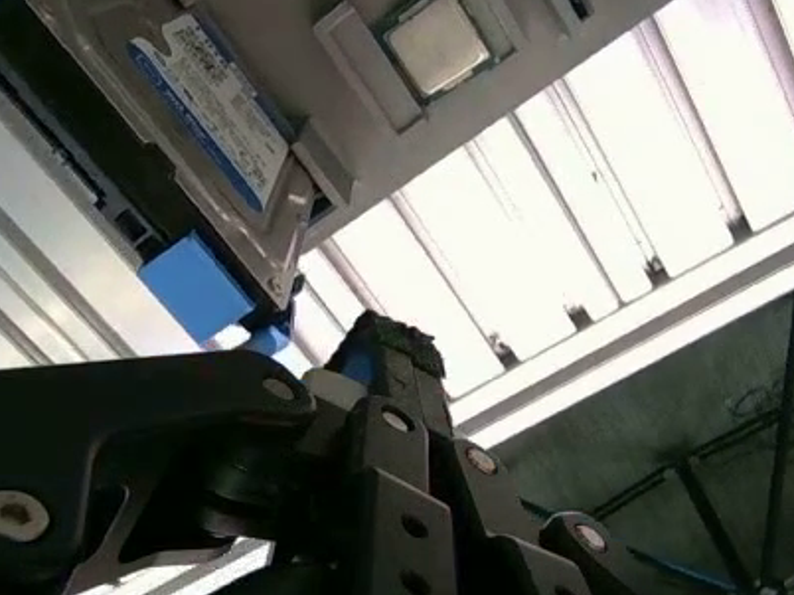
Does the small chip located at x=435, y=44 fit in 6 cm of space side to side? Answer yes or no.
yes
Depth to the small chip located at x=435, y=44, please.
30.5 cm
